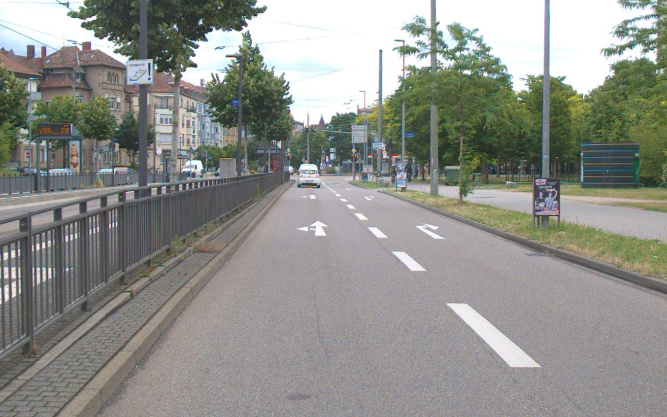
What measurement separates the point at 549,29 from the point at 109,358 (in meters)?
15.8

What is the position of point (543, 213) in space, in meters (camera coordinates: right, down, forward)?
(5.09, 0.11, 19.22)

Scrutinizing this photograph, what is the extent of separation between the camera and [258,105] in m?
34.1

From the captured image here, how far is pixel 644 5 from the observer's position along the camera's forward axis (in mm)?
26529

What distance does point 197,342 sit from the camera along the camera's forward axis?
6816 millimetres

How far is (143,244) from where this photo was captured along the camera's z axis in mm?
9339

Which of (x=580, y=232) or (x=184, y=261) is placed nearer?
(x=184, y=261)

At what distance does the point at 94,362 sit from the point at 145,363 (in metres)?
0.51

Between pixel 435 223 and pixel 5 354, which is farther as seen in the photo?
pixel 435 223

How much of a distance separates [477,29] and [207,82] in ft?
37.2

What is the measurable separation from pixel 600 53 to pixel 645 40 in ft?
5.68

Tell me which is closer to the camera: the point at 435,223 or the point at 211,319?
the point at 211,319

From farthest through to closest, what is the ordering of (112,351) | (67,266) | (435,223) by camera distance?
1. (435,223)
2. (67,266)
3. (112,351)

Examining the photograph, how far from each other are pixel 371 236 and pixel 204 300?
9.34 metres

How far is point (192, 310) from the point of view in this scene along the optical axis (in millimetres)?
8154

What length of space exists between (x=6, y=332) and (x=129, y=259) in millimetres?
3407

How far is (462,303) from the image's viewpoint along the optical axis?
9.04m

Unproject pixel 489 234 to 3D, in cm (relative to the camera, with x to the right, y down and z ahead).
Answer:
(372, 60, 1890)

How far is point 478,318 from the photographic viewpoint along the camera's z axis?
8111 millimetres

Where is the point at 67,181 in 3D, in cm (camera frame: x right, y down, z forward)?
(-1531, -150, 4617)

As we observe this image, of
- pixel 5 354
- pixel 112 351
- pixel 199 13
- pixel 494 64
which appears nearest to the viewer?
pixel 5 354

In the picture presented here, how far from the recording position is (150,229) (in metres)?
9.89

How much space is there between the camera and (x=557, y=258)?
14246 mm
